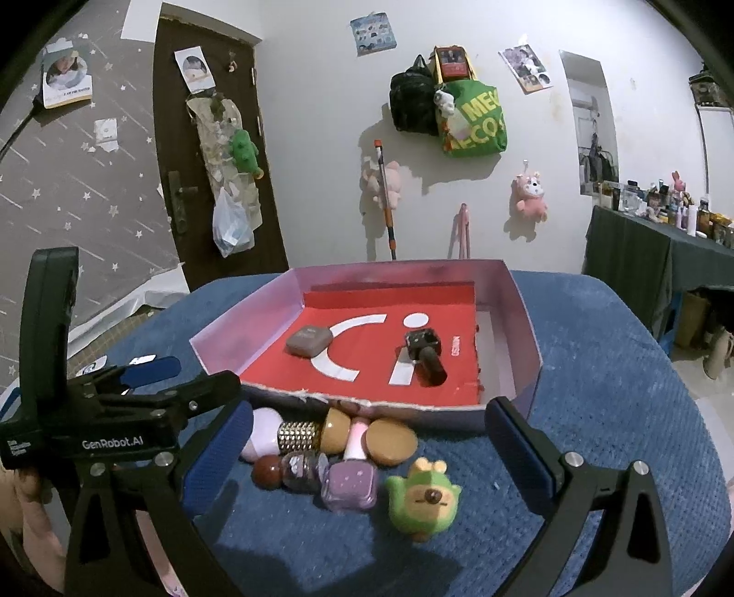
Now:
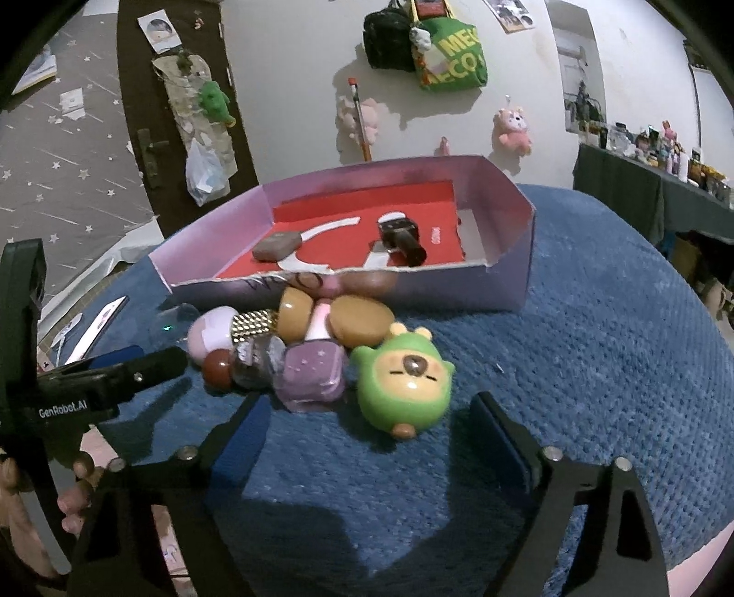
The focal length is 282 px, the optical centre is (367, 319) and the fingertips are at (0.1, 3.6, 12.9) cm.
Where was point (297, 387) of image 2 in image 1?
[340, 498]
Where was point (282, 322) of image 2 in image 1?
[325, 439]
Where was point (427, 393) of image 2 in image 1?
[439, 515]
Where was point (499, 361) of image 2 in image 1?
[497, 480]
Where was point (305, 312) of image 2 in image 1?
[344, 431]
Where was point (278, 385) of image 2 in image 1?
[323, 494]
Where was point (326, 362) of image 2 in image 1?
[364, 482]
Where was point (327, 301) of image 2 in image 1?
[362, 420]
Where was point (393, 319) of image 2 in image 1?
[417, 444]
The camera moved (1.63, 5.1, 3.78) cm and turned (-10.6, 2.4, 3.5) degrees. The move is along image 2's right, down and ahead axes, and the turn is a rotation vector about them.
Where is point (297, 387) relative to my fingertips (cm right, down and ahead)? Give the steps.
In image 1: (340, 498)
Lens distortion: too large to triangulate
Depth ≈ 13.1 cm
Right of the camera ≈ -3.4 cm
Down from the camera ≈ 3.3 cm
Offset = (right, down, depth) − fingertips = (-3.4, 3.3, 13.1) − (0.1, 3.6, 12.9) = (-3.5, -0.3, 0.2) cm
Would the fingertips close on that exact spot? maybe
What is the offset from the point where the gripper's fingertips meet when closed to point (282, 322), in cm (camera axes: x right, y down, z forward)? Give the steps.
In image 1: (325, 439)
Lens distortion: too large to triangulate
Depth ≈ 16.3 cm
Right of the camera ≈ -5.1 cm
Down from the camera ≈ 0.2 cm
Offset = (right, down, depth) − fingertips = (-5.1, 0.2, 16.3) − (0.1, 3.6, 12.9) = (-5.2, -3.4, 3.4) cm
Would the fingertips close on that exact spot? no
